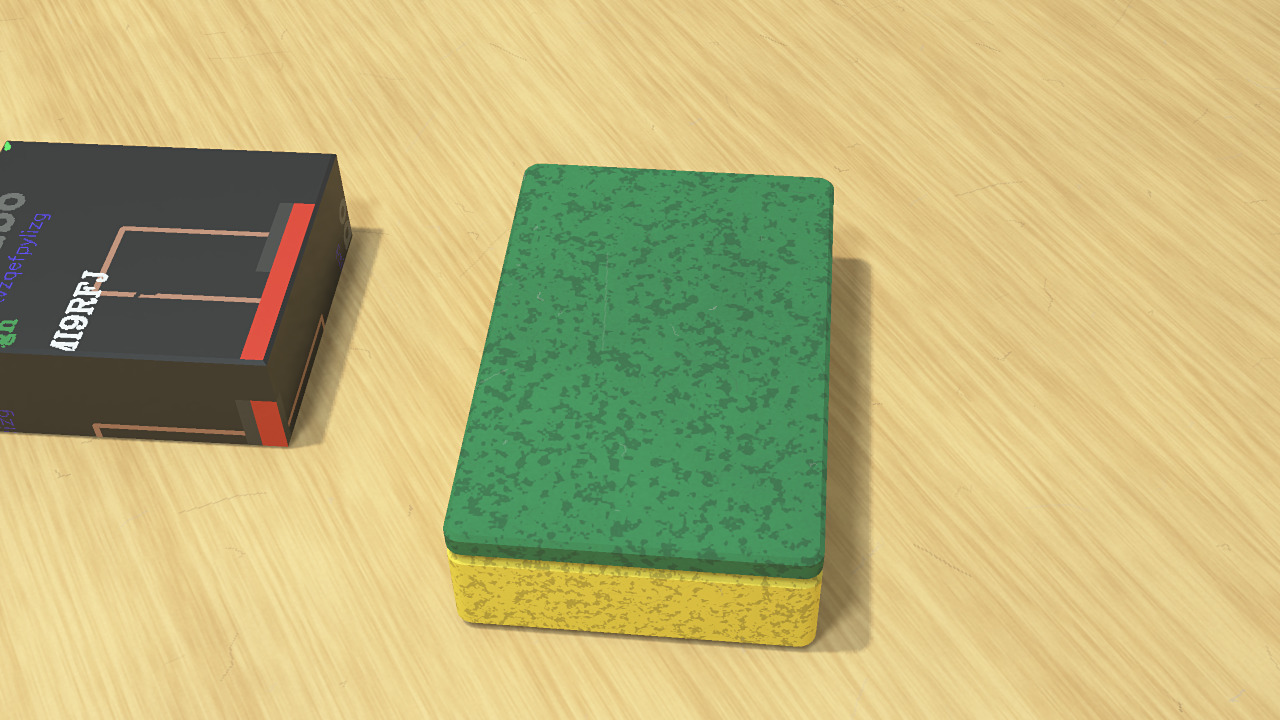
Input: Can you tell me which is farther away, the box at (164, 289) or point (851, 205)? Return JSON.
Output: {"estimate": "point (851, 205)"}
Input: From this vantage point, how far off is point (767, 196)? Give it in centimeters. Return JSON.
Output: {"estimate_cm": 35.9}
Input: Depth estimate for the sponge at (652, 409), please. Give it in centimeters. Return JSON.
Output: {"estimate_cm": 31.6}
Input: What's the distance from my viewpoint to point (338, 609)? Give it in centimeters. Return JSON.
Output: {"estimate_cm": 31.9}
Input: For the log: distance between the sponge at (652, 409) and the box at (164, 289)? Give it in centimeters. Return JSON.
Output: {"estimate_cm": 11.0}
